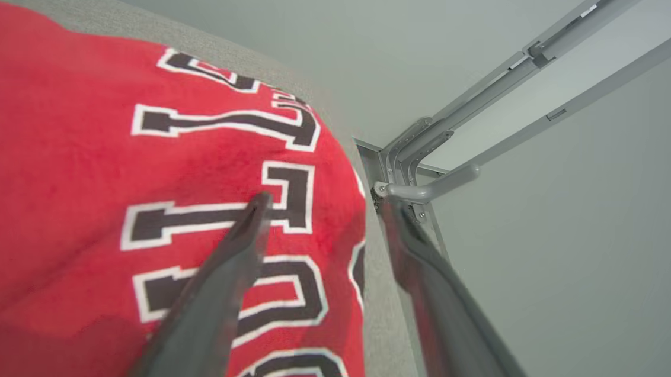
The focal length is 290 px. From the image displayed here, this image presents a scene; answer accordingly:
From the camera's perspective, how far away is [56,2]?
195 millimetres

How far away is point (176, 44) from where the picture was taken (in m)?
0.248

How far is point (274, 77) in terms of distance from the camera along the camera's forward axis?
12.16 inches

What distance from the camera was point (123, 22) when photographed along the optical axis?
0.735 ft

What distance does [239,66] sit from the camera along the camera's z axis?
28.1cm

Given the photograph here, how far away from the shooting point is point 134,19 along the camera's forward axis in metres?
0.233

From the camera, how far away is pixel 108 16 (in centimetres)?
21.7

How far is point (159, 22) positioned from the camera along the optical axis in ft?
0.813
